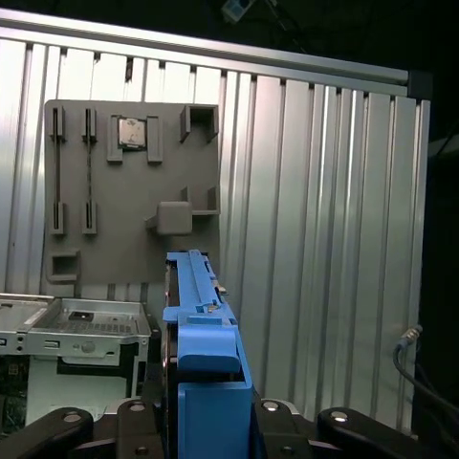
1. Set the gripper width for the grey parts tray at (133, 169): how wide is it?
A: 28.6 centimetres B: 14.0 centimetres C: 20.0 centimetres
C
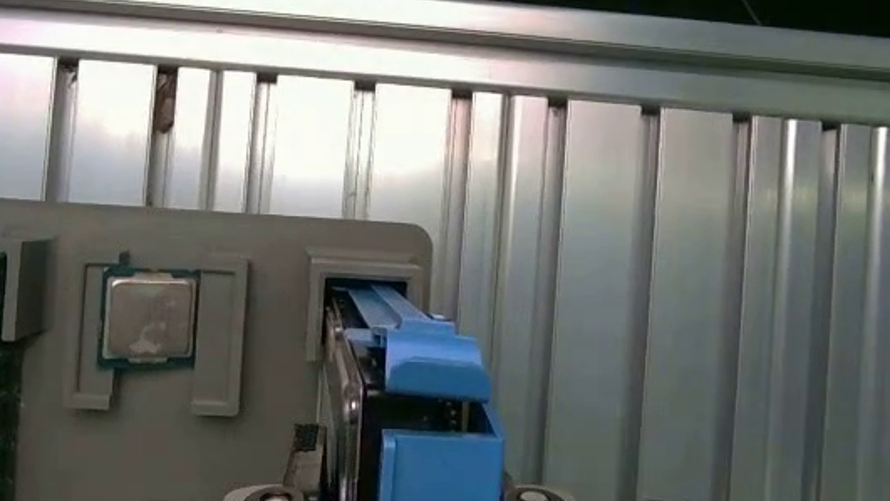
2. Set the gripper width for the processor chip at (150, 305): how wide is it?
A: 1.8 centimetres B: 3.3 centimetres
B
